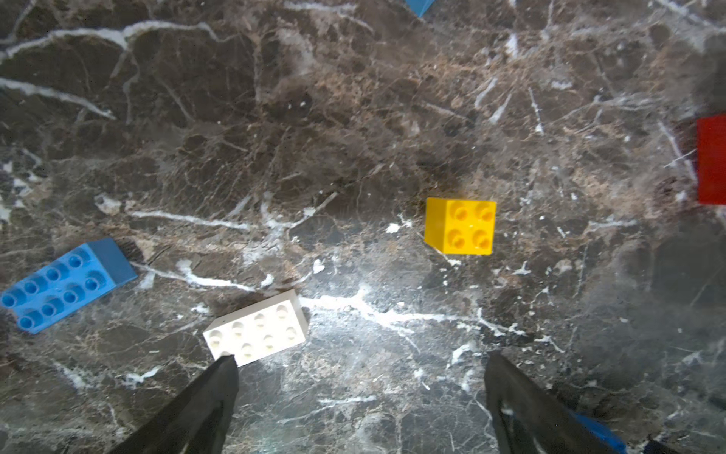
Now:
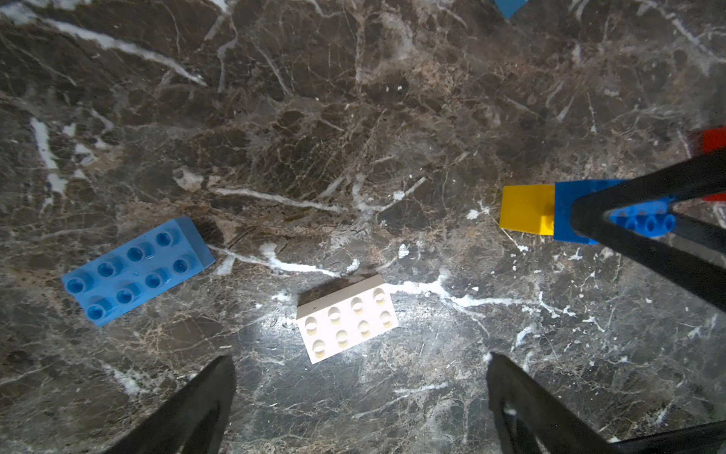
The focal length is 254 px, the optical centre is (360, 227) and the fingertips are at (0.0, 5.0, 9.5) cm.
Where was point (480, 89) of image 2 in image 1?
[393, 97]
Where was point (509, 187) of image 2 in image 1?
[431, 199]
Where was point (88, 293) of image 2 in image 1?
[21, 306]
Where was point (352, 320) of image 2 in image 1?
[257, 334]
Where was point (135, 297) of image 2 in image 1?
[57, 310]
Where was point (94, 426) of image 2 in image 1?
[52, 412]
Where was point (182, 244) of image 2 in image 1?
[92, 265]
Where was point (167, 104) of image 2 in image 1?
[84, 139]
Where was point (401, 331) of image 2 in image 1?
[322, 344]
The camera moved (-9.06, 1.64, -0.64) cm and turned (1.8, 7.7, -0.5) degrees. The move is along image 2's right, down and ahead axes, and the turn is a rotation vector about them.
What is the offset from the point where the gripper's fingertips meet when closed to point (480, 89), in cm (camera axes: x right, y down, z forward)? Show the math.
Same point in image 1: (393, 97)
Lens distortion: small
Without the rotation = (393, 97) rotated by (-1.8, -7.7, 0.5) degrees = (360, 108)
Shift in x = 360 − 480 = -120 px
Pixels from centre = 360 − 360 = 0 px
Depth = (focal length × move right − pixels from centre × move ahead) ÷ shift = (254 × (-9.06) − 0 × (-0.64)) ÷ (-120) = (-2301.24 − 0) ÷ (-120) = -2301.24 ÷ (-120) = 19.2 cm
Right of the camera ≈ 9.1 cm
Down from the camera ≈ -9.8 cm
From the fingertips = (right, down, depth) − fingertips = (9.1, -9.8, 19.2) − (0.0, 5.0, 9.5) = (9.1, -14.8, 9.7) cm
Between the fingers? no
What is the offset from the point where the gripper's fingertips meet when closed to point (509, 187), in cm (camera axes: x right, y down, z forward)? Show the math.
Same point in image 1: (431, 199)
Lens distortion: small
Without the rotation = (431, 199) rotated by (-1.8, -7.7, 0.5) degrees = (395, 208)
Shift in x = 395 − 509 = -114 px
Pixels from centre = 395 − 360 = 35 px
Depth = (focal length × move right − pixels from centre × move ahead) ÷ shift = (254 × (-9.06) − 35 × (-0.64)) ÷ (-114) = (-2301.24 − (-22.4)) ÷ (-114) = -2278.84 ÷ (-114) = 20.0 cm
Right of the camera ≈ 11.8 cm
Down from the camera ≈ -2.9 cm
From the fingertips = (right, down, depth) − fingertips = (11.8, -2.9, 20.0) − (0.0, 5.0, 9.5) = (11.8, -7.9, 10.5) cm
Between the fingers? no
